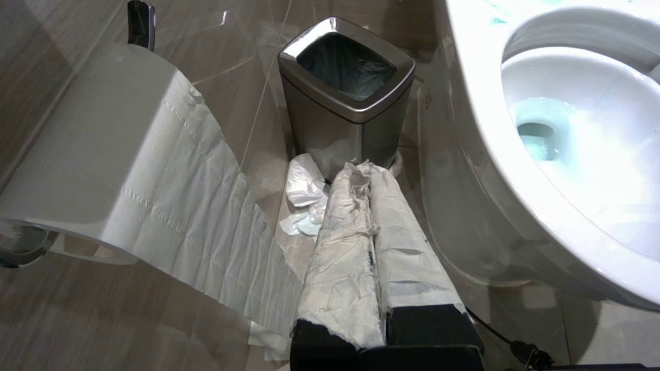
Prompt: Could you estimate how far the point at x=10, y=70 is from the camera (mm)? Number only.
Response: 193

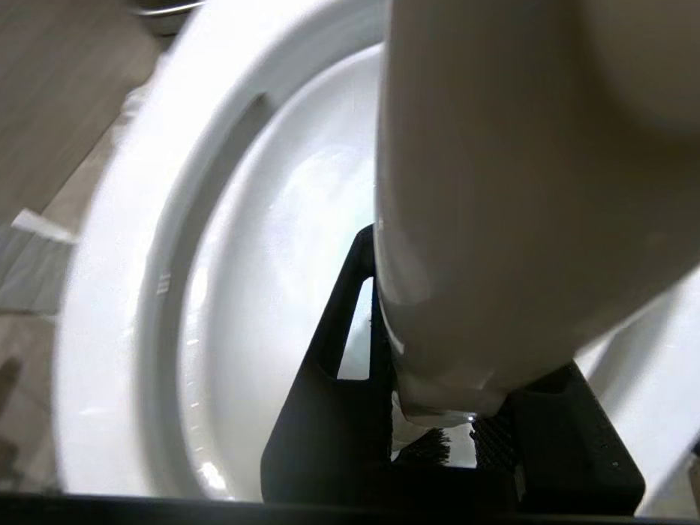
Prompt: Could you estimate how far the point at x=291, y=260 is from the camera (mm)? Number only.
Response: 385

